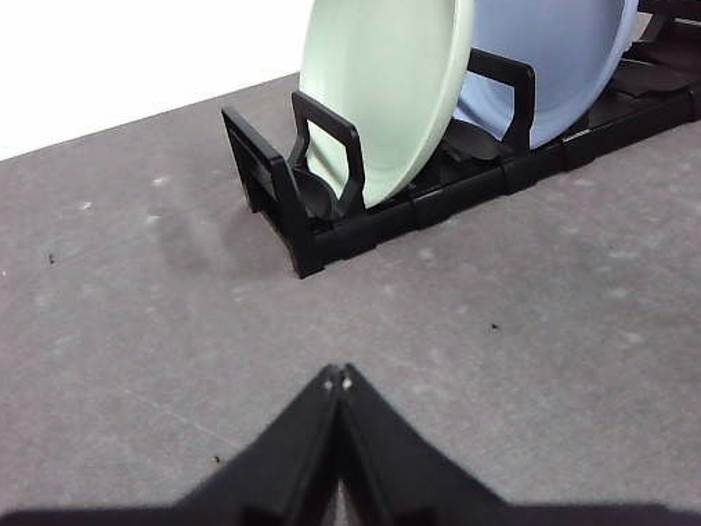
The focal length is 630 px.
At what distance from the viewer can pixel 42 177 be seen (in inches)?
23.50

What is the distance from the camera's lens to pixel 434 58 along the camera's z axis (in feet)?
1.204

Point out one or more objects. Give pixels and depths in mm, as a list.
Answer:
- rack (342, 223): 387 mm

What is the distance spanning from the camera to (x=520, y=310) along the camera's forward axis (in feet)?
1.055

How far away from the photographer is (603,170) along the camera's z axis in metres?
0.425

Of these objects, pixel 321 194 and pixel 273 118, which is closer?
pixel 321 194

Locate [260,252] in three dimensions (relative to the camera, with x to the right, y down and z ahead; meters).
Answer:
(-0.060, -0.007, 0.415)

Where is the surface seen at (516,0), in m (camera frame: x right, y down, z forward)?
(0.119, -0.188, 0.452)

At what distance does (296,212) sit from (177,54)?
1.376 feet

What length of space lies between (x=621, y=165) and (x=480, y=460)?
261mm

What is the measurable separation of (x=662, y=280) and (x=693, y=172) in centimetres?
12.1

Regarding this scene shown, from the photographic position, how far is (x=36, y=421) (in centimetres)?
31.4

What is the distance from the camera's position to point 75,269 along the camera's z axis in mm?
438

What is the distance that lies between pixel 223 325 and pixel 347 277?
7.8 centimetres

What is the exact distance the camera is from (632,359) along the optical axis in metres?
0.281

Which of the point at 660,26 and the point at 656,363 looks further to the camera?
the point at 660,26

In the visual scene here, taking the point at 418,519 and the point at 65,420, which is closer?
the point at 418,519

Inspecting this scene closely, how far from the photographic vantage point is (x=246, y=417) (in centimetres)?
29.3
